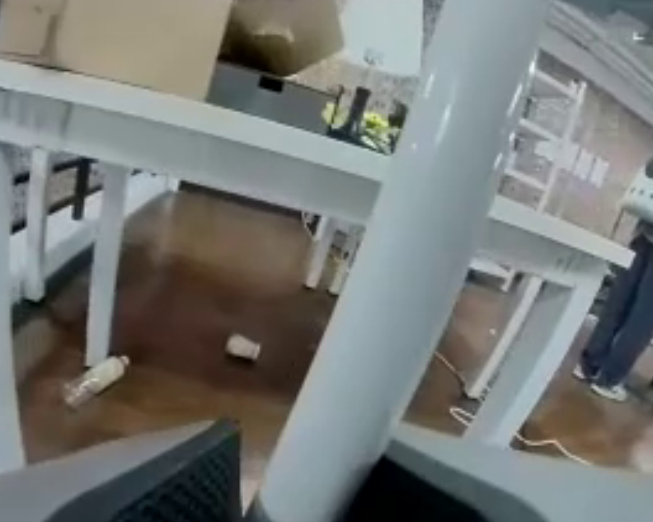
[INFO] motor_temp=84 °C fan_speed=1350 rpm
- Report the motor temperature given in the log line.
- 84 °C
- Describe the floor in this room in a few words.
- Smooth, shiny brown floor
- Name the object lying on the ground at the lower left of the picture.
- A bottle
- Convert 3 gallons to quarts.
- Three gallons is equal to 12 quarts.
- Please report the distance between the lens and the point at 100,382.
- Approximately 33.6 inches.
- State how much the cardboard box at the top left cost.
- Can't tell from the photo
